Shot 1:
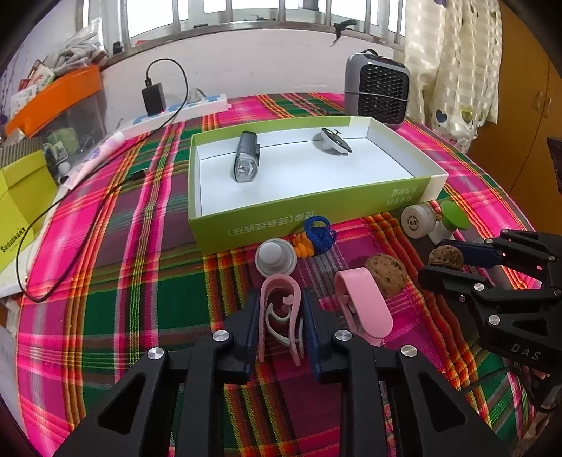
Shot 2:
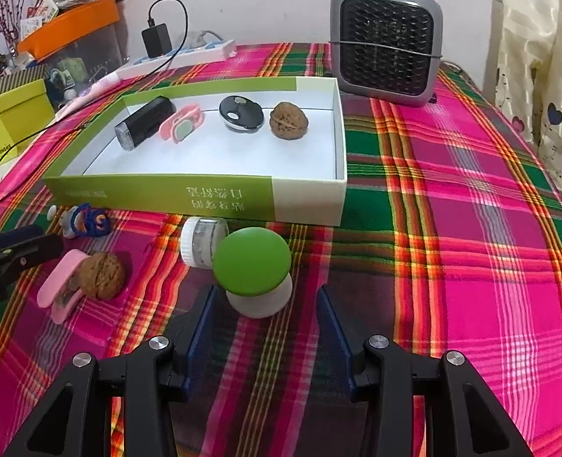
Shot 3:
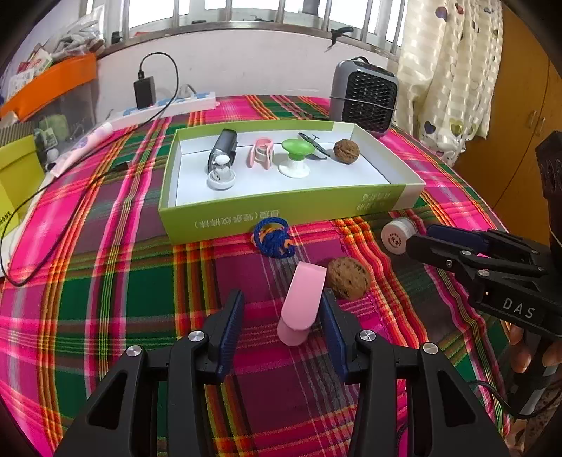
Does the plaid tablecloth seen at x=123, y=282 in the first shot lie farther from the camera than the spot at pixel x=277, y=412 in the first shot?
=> yes
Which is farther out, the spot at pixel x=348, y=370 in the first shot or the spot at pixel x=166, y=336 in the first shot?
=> the spot at pixel x=166, y=336 in the first shot
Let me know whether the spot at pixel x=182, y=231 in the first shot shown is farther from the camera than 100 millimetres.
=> yes
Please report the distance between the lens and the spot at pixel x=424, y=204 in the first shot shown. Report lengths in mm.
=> about 148 millimetres
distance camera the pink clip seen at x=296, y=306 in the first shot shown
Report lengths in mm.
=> about 108 millimetres
